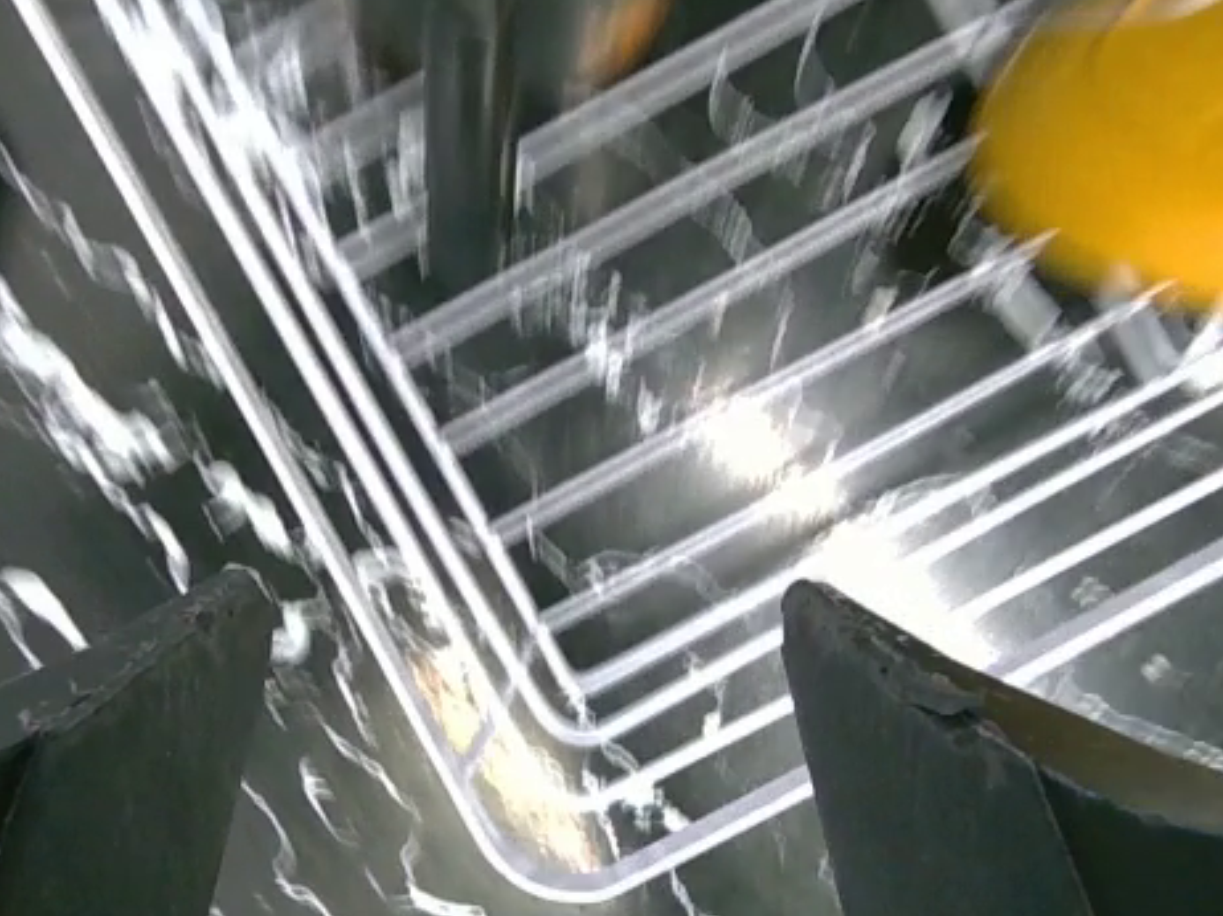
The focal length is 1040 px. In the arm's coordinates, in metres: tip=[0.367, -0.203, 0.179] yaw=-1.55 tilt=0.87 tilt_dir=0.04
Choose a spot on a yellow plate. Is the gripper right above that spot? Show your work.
Yellow plate: pixel (1192, 149)
Spot straight below the gripper: (542, 536)
Gap right in the picture ≈ 0.146 m
Gap up in the picture ≈ 0.094 m
Picture right, in the arm's axes = (cos(yaw), sin(yaw)) = (cos(-1.55), sin(-1.55)) = (0.021, -1.000)
Picture up, in the arm's axes = (-sin(yaw), cos(yaw)) = (1.000, 0.021)
Move = gap right × picture right + gap up × picture up = 0.146 × (0.021, -1.000) + 0.094 × (1.000, 0.021) = (0.097, -0.144) m
Target = tip + move = (0.367, -0.203) + (0.097, -0.144) = (0.464, -0.347) m
Length of the move = √(0.097² + (-0.144)²) = 0.174 m
Lined up (within 0.02 m)? 0.174 ≥ 0.02, so no
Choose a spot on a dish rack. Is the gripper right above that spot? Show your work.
Dish rack: pixel (1033, 472)
Spot straight below the gripper: (542, 536)
Gap right in the picture ≈ 0.151 m
Gap up in the picture ≈ 0.022 m
Picture right, in the arm's axes = (cos(yaw), sin(yaw)) = (cos(-1.55), sin(-1.55)) = (0.021, -1.000)
Picture up, in the arm's axes = (-sin(yaw), cos(yaw)) = (1.000, 0.021)
Move = gap right × picture right + gap up × picture up = 0.151 × (0.021, -1.000) + 0.022 × (1.000, 0.021) = (0.025, -0.151) m
Target = tip + move = (0.367, -0.203) + (0.025, -0.151) = (0.392, -0.354) m
Length of the move = √(0.025² + (-0.151)²) = 0.153 m
Lined up (within 0.02 m)? 0.153 ≥ 0.02, so no
